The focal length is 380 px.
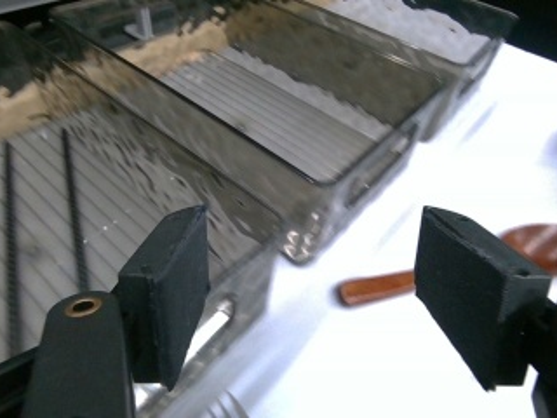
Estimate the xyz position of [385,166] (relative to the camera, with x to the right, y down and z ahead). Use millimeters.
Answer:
(77, -31, 271)

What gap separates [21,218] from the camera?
0.806ft

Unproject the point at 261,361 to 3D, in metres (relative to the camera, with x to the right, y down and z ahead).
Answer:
(-0.009, 0.083, 0.204)

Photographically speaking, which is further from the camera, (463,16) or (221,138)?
(463,16)

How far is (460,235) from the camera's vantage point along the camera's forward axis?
8.2cm

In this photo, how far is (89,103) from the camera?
9.55 inches

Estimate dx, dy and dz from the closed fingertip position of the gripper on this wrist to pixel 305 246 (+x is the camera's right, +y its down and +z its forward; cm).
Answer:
(0.6, 1.5, 11.7)

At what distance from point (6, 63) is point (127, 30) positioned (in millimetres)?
105

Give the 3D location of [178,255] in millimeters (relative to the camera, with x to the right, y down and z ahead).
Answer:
(-20, 9, 77)

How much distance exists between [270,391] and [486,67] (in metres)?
0.362

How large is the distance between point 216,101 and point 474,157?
9.50 inches

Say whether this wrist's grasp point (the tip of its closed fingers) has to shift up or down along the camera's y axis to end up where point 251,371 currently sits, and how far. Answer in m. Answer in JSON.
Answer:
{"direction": "down", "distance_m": 0.079}

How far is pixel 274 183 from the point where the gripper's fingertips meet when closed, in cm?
9.9

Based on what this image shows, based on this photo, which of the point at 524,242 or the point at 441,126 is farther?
the point at 441,126

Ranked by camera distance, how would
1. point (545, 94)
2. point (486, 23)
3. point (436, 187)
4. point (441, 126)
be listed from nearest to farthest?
point (436, 187) < point (441, 126) < point (486, 23) < point (545, 94)

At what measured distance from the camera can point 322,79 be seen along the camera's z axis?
0.350 meters

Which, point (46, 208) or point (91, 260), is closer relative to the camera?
point (91, 260)

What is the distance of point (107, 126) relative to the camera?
24.5 cm

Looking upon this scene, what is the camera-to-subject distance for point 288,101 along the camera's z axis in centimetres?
36.5

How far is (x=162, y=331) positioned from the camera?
0.071 m

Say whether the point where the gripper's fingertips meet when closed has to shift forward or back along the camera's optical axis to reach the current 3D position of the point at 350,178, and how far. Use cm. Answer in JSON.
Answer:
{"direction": "forward", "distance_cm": 8.8}

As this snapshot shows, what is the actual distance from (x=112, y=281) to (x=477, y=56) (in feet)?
1.051

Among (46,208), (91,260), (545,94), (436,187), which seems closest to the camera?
(91,260)

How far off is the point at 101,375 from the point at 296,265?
19.8 cm

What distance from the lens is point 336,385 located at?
0.656 feet

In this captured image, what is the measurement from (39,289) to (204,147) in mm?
127

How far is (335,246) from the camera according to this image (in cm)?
25.8
